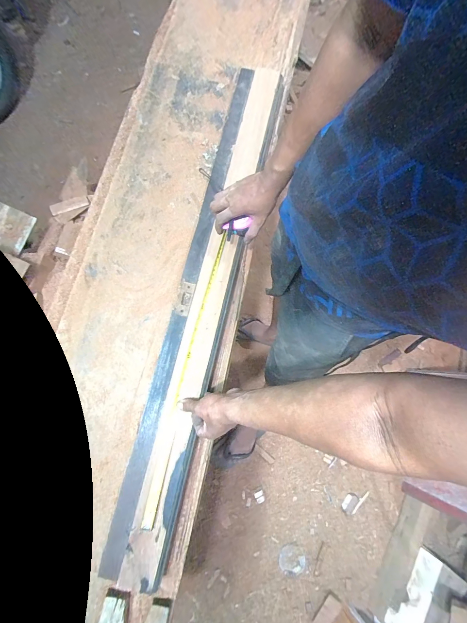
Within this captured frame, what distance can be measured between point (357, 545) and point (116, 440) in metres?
1.107

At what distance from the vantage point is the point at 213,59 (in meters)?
0.787

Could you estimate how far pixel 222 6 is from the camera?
0.831m

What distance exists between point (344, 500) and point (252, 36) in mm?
1642

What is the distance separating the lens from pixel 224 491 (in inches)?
43.59

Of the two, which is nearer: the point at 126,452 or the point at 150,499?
the point at 150,499

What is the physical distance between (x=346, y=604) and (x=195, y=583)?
575 mm

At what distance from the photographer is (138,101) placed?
0.765 meters

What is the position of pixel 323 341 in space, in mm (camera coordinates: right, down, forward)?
(163, 54, 504)

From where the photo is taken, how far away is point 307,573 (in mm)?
1038

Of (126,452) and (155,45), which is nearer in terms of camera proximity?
(126,452)

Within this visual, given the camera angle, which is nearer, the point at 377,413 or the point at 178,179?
the point at 377,413

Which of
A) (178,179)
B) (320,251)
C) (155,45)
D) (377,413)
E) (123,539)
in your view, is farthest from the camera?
(155,45)

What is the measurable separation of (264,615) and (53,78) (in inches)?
124.79

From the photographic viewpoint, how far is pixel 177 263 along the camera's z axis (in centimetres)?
65.0

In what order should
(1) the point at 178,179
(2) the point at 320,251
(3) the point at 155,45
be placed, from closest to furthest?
1. (2) the point at 320,251
2. (1) the point at 178,179
3. (3) the point at 155,45

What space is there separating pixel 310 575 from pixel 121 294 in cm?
123.6

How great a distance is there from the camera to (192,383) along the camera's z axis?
0.542 metres

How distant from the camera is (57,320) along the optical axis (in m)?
0.628

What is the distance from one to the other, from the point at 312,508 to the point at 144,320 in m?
1.039

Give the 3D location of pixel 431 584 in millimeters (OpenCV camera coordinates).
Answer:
(714, 982, 995)

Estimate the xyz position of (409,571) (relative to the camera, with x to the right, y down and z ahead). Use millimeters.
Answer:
(663, 976, 1039)

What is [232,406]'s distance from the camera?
0.436m
